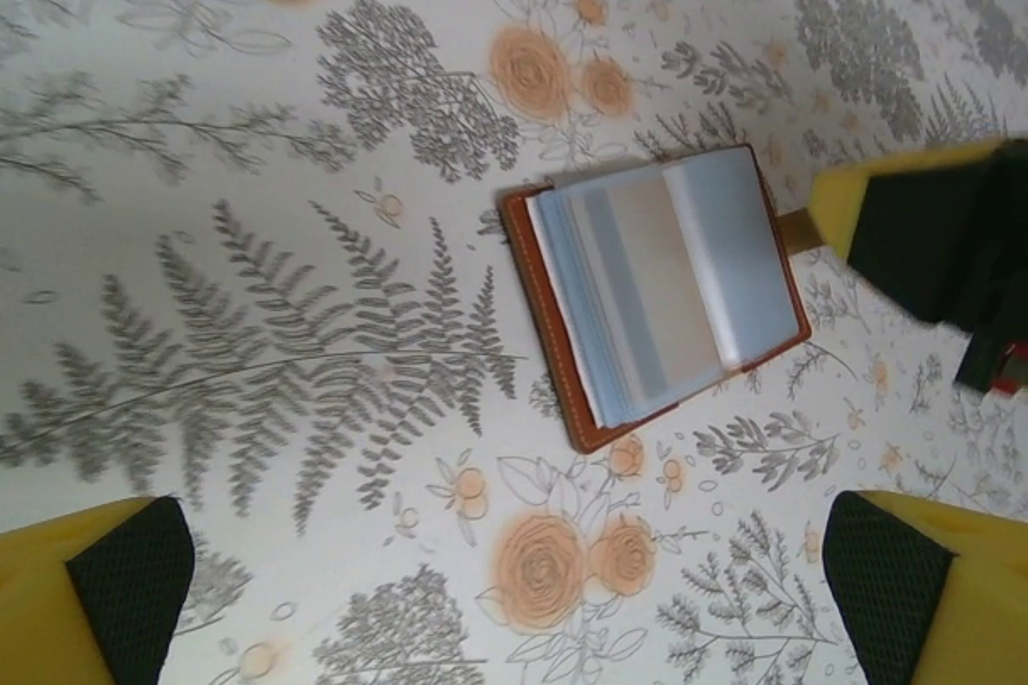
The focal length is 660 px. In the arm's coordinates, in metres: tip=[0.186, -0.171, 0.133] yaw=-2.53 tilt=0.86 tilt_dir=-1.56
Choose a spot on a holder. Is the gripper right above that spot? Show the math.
Holder: pixel (656, 293)
Where the gripper would land: (277, 482)
Offset right in the picture: about 0.146 m
Offset up in the picture: about 0.070 m
Picture right, in the arm's axes = (cos(yaw), sin(yaw)) = (cos(-2.53), sin(-2.53)) = (-0.819, -0.574)
Picture up, in the arm's axes = (-sin(yaw), cos(yaw)) = (0.574, -0.819)
Move = offset right * picture right + offset up * picture up = 0.146 * (-0.819, -0.574) + 0.070 * (0.574, -0.819) = (-0.079, -0.141) m
Target = tip + move = (0.186, -0.171) + (-0.079, -0.141) = (0.107, -0.312) m
Length of the move = sqrt((-0.079)^2 + (-0.141)^2) = 0.162 m
Lined up (within 0.02 m)? 0.162 >= 0.02, so no
